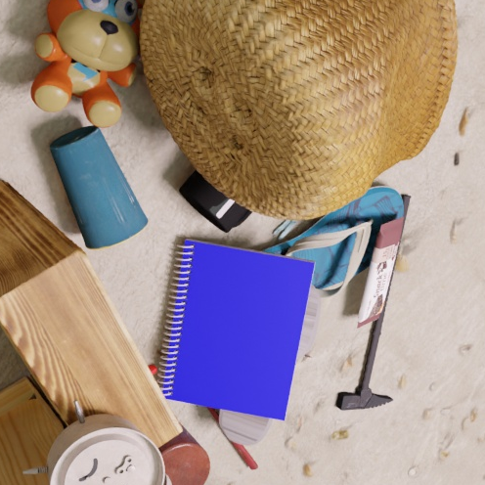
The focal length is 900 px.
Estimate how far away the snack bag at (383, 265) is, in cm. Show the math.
Edge pixels: (393, 219), (368, 324)
True span parallel to the image plane: about 14.8 cm
Apparent span = sqrt((393 - 368)^2 + (324 - 219)^2) = 108 px
Distance from the camera = focal length * true span / apparent span = 900 * 14.8 / 108 = 123.3 cm
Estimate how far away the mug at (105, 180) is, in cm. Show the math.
Edge pixels: (67, 132), (122, 242)
True span parallel to the image plane: about 13.6 cm
Apparent span = sqrt((122 - 67)^2 + (242 - 132)^2) = 123 px
Distance from the camera = focal length * true span / apparent span = 900 * 13.6 / 123 = 99.5 cm
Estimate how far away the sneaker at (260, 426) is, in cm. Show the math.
Edge pixels: (323, 292), (220, 429)
True span parallel to the image plane: about 22.8 cm
Apparent span = sqrt((323 - 220)^2 + (429 - 292)^2) = 171 px
Distance from the camera = focal length * true span / apparent span = 900 * 22.8 / 171 = 120.0 cm
